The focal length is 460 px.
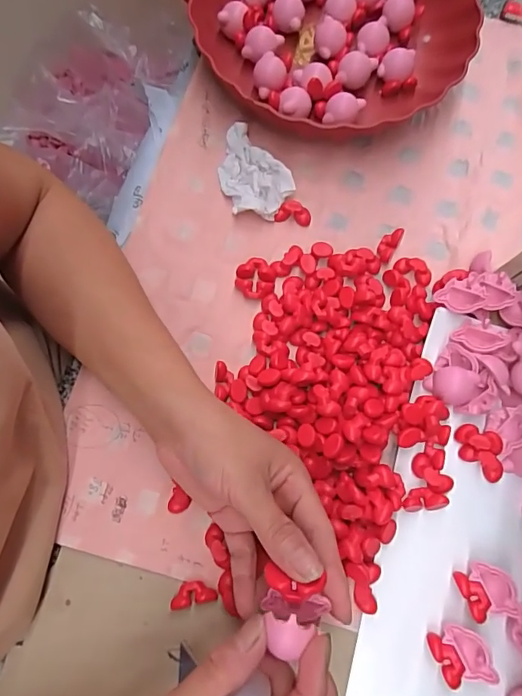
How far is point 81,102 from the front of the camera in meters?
1.00

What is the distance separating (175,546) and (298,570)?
0.12 metres

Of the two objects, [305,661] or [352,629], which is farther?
[352,629]

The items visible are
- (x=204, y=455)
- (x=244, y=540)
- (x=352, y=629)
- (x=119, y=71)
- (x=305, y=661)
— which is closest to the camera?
(x=305, y=661)

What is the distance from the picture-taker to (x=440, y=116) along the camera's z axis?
1.366 feet

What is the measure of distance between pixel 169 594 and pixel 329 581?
0.13 metres

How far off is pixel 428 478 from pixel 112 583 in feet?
0.77

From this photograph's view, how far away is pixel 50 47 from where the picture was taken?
1.13 meters

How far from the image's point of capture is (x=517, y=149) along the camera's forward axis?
1.344 feet

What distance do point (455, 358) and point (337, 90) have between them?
0.25 m

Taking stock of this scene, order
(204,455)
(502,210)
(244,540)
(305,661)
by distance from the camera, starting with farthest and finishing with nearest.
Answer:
(502,210)
(244,540)
(204,455)
(305,661)

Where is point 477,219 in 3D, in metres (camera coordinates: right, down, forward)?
(0.185, -0.110, 0.393)

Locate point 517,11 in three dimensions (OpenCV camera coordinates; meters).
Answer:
(0.242, -0.317, 0.430)

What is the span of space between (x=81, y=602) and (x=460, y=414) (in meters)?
0.30

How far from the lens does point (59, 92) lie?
99.5 centimetres

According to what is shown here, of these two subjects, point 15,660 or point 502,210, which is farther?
point 502,210

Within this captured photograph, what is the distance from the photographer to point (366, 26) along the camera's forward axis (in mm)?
403

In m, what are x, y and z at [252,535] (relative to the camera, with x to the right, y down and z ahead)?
(-0.006, 0.119, 0.293)

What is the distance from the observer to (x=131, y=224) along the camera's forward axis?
38.6 centimetres

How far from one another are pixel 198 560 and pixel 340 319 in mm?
204

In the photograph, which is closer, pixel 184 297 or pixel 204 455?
pixel 204 455

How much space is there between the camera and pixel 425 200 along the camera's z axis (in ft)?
1.30

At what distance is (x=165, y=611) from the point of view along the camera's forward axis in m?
0.32
